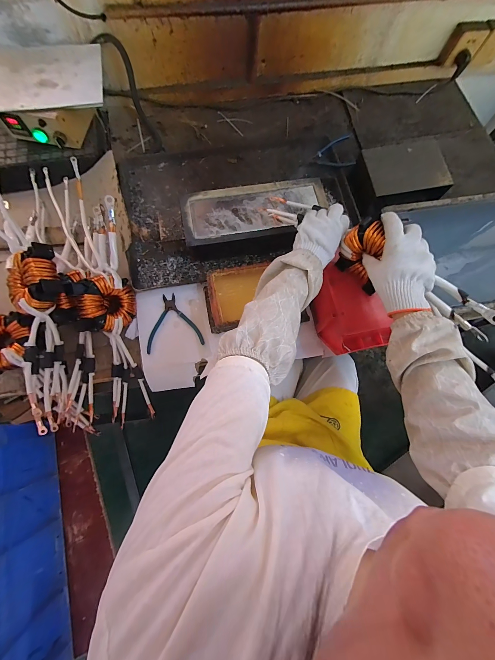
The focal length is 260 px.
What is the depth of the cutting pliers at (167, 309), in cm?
61.7
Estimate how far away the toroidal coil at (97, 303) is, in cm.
57.6
